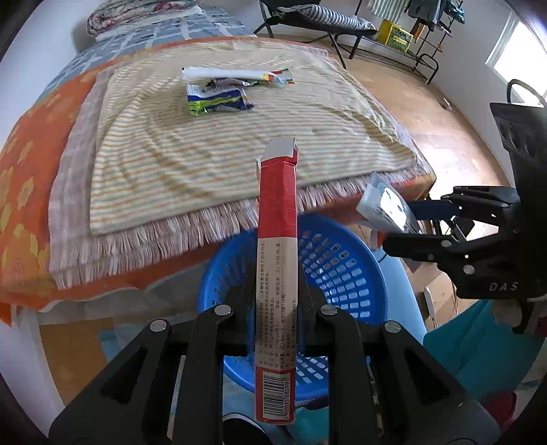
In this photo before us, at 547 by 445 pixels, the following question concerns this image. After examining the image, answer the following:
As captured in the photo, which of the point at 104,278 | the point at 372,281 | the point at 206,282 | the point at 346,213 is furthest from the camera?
the point at 346,213

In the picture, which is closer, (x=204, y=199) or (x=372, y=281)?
(x=204, y=199)

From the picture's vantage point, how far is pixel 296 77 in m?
0.367

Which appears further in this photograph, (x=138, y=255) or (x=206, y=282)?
(x=206, y=282)

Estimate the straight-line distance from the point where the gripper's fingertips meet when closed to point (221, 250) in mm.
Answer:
135

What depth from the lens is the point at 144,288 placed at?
30.2 centimetres

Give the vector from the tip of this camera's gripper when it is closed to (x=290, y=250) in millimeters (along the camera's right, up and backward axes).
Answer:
(7, 20, 42)

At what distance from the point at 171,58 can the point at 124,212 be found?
393mm

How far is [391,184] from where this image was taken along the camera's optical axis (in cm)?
28.9

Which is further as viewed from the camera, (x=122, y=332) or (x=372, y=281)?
(x=122, y=332)

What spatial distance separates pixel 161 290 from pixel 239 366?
0.315 m

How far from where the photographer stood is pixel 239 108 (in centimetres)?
27.6

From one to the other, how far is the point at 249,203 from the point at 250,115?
0.467 ft

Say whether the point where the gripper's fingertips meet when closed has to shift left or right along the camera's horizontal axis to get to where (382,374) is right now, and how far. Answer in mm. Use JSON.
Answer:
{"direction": "right", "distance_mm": 37}

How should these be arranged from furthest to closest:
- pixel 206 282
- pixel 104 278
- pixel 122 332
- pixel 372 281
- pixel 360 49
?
pixel 360 49 → pixel 122 332 → pixel 372 281 → pixel 206 282 → pixel 104 278

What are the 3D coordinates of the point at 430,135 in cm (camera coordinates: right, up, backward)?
(104.3, 53.5, -104.3)

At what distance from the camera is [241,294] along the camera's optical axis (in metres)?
0.088

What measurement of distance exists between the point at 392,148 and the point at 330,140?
0.448ft

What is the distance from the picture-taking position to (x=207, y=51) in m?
0.372

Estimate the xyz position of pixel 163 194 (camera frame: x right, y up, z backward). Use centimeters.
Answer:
(-11.9, 2.3, -20.5)

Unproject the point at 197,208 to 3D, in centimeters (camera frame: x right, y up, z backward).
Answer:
(-7.9, 0.8, -20.6)

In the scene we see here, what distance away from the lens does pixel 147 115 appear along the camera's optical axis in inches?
9.74

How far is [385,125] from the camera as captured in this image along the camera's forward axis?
356 mm

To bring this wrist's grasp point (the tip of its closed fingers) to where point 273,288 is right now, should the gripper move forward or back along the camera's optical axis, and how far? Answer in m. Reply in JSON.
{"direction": "back", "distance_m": 0.046}

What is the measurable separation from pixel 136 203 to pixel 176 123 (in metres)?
0.128

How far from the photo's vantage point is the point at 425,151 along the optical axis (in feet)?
3.012

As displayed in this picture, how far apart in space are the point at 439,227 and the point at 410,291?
12.25 inches
